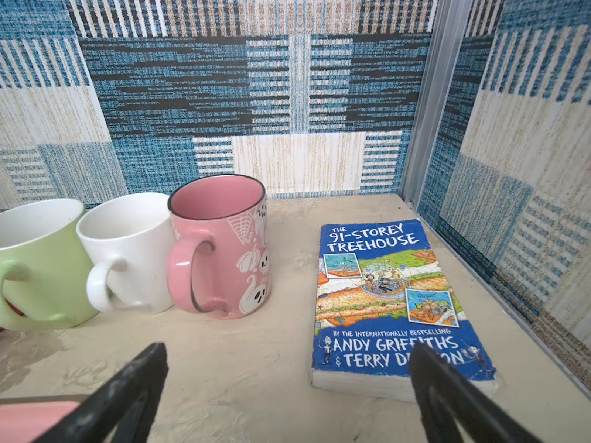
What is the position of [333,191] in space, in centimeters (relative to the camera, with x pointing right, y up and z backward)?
(7.9, 5.9, -52.4)

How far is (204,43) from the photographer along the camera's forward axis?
1.260 ft

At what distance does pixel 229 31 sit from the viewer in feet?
1.252

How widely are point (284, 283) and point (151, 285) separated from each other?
13.9 centimetres

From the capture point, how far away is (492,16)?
0.329m

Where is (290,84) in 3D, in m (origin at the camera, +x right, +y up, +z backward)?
(-0.009, 0.220, -0.425)

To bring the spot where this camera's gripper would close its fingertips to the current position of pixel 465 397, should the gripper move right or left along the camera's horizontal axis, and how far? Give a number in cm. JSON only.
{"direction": "right", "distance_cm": 5.0}

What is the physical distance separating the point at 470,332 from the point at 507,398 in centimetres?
5.4

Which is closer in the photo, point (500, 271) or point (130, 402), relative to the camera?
point (130, 402)

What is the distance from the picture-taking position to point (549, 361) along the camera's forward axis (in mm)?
228

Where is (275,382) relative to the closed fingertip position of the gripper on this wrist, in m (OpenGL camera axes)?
(-0.013, -0.076, -0.114)

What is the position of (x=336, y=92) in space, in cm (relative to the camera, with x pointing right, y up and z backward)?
(7.1, 21.2, -43.7)

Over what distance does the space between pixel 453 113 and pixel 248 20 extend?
13.96 inches

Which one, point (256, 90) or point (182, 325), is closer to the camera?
point (182, 325)

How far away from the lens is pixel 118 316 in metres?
0.260

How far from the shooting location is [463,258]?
1.349 feet

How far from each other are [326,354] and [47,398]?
22.7 centimetres

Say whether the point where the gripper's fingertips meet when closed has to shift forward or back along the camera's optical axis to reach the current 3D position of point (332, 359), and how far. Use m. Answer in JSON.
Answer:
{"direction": "forward", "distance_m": 0.105}

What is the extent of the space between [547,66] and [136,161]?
597mm

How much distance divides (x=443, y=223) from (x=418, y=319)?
0.951 feet

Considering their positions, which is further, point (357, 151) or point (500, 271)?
point (357, 151)

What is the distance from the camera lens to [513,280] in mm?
325

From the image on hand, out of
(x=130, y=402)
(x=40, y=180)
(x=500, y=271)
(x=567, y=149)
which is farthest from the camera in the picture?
(x=40, y=180)

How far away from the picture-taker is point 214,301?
221mm

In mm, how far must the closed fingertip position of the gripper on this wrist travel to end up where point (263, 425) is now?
130

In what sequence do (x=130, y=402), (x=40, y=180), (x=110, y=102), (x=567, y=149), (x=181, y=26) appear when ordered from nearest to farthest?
1. (x=130, y=402)
2. (x=567, y=149)
3. (x=181, y=26)
4. (x=110, y=102)
5. (x=40, y=180)

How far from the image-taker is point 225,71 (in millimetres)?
406
